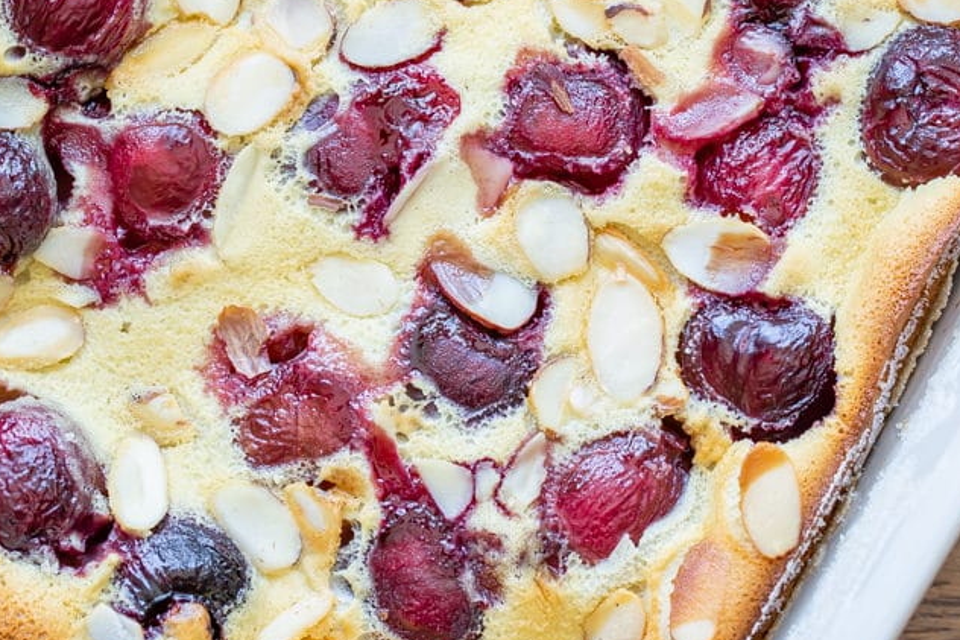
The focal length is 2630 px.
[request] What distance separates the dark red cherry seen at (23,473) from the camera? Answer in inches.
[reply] About 12.8 in from the camera.
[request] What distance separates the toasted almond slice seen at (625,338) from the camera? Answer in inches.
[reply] About 13.0 in from the camera.
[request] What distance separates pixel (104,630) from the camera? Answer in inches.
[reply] About 12.9 in from the camera.
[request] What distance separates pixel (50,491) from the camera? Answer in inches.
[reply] About 12.8 in from the camera.
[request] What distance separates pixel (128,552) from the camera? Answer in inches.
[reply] About 12.9 in from the camera.
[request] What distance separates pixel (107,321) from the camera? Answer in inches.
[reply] About 13.2 in from the camera.
